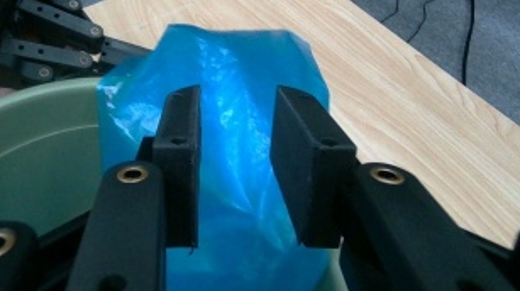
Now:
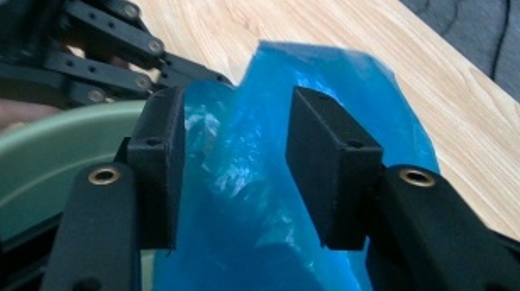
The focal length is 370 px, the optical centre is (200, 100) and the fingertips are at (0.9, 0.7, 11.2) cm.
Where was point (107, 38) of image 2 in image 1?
[54, 26]
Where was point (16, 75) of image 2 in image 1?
out of view
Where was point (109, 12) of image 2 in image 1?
[54, 6]
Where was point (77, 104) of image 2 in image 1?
[29, 80]
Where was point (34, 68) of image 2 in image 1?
out of view
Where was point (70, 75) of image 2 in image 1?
[21, 56]
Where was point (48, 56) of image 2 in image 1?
[2, 42]
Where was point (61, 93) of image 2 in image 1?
[14, 71]
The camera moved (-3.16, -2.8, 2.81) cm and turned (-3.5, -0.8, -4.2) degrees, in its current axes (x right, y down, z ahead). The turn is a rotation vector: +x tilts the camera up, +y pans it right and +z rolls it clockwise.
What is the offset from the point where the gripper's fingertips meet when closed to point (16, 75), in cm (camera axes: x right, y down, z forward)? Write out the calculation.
In image 1: out of view, so can't triangulate
Depth by eye ≈ 15.6 cm
Right of the camera = (x - centre x) * depth / focal length = (16 - 200) * 15.6 / 370 = -7.8 cm
Down from the camera = (y - centre y) * depth / focal length = (75 - 100) * 15.6 / 370 = -1.1 cm
From the fingertips = (right, down, depth) - fingertips = (-7.8, -1.1, 15.6) - (0.9, 0.7, 11.2) = (-8.7, -1.8, 4.4) cm
Would closing now pinch that exact spot? no
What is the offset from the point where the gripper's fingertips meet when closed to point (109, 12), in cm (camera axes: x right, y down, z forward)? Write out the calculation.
In image 1: (54, 6)
Lens distortion: small
Without the rotation = (54, 6) rotated by (3.5, 0.8, 4.2) degrees = (65, -28)
Parallax in x = 65 - 109 = -44 px
Pixels from centre = 65 - 200 = -135 px
Depth = (focal length * move right - pixels from centre * move ahead) / parallax = (370 * (-3.16) - (-135) * 2.81) / (-44) = (-1169.2 - (-379.35)) / (-44) = -789.85 / (-44) = 18.0 cm
Right of the camera = (x - centre x) * depth / focal length = (109 - 200) * 18.0 / 370 = -4.4 cm
Down from the camera = (y - centre y) * depth / focal length = (12 - 100) * 18.0 / 370 = -4.3 cm
From the fingertips = (right, down, depth) - fingertips = (-4.4, -4.3, 18.0) - (0.9, 0.7, 11.2) = (-5.3, -5.0, 6.8) cm
Would closing now pinch that exact spot? no
